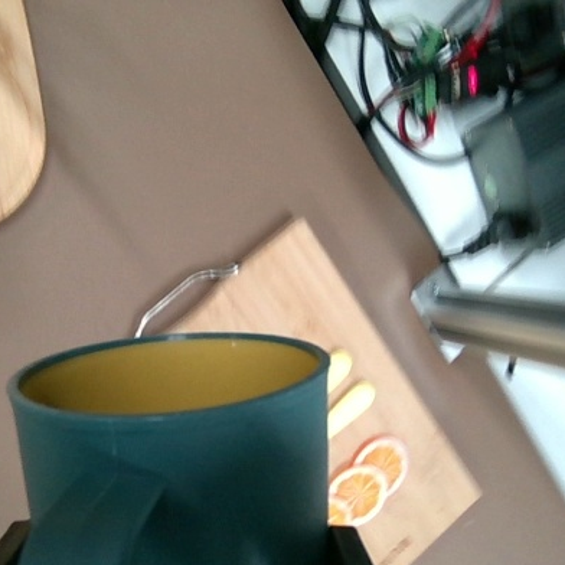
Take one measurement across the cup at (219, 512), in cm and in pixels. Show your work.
Actual span ≈ 6.8 cm
Opposite edges: (30, 512), (326, 512)
Span in the image = 326 - 30 = 296 px
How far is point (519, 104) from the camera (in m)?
0.452
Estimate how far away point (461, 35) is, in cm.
45.5
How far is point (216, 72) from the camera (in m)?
0.409
